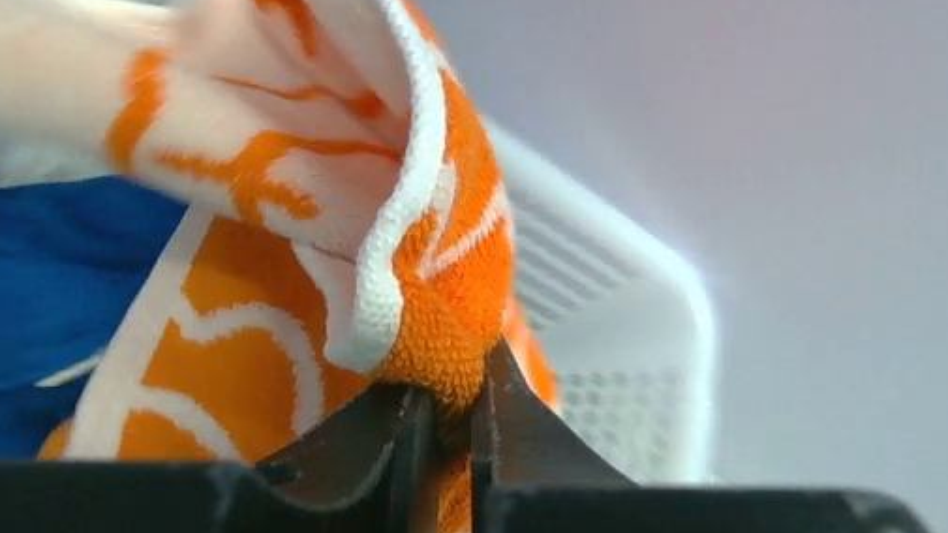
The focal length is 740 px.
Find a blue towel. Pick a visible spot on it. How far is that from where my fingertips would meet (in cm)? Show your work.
Where the fingertips would meet: at (463, 341), depth: about 14.9 cm
Blue towel: at (8, 288), depth: about 21.8 cm
Ahead = object depth - fingertip depth = 21.8 - 14.9 = 6.9 cm
Right of the fingertips: about -13.9 cm
Down from the fingertips: about -0.8 cm
Distance = sqrt(ahead^2 + right^2 + down^2) = sqrt(6.9^2 + (-13.9)^2 + (-0.8)^2) = 15.5 cm
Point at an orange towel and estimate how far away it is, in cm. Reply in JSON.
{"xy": [365, 175], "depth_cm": 14.0}
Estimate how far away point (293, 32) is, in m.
0.148
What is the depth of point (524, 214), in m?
0.324
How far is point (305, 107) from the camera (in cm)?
14.8
